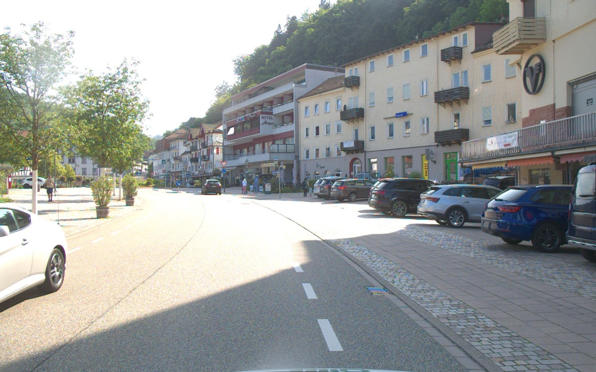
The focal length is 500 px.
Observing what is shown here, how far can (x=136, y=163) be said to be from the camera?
40166 mm

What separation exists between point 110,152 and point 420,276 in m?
22.6

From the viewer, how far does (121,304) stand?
20.9ft

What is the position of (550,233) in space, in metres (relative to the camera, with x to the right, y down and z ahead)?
(5.34, 1.05, 10.81)

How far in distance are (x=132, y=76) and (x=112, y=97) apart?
84.4 inches

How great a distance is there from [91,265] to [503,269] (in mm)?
7713

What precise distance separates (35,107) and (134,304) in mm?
12140

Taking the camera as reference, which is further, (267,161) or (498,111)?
(267,161)

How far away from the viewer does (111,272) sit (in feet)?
29.4

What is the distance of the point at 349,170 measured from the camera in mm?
61229

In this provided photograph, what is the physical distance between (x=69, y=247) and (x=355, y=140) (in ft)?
171

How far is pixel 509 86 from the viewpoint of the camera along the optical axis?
42797mm

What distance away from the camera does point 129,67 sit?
94.7 feet

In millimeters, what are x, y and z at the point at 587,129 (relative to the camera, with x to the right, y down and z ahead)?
(9374, -1676, 16522)

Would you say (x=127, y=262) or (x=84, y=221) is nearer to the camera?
(x=127, y=262)

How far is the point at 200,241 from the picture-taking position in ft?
43.5

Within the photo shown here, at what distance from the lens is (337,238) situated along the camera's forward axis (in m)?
14.1

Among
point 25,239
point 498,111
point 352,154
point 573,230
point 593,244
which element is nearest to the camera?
point 25,239

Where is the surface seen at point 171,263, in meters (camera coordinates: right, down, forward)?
(-2.53, 1.48, 9.67)

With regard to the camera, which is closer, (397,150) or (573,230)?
(573,230)

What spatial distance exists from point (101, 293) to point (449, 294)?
489cm

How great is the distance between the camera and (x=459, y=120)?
47.2 m

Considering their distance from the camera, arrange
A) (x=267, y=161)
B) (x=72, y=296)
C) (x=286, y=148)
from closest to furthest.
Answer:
(x=72, y=296) → (x=286, y=148) → (x=267, y=161)
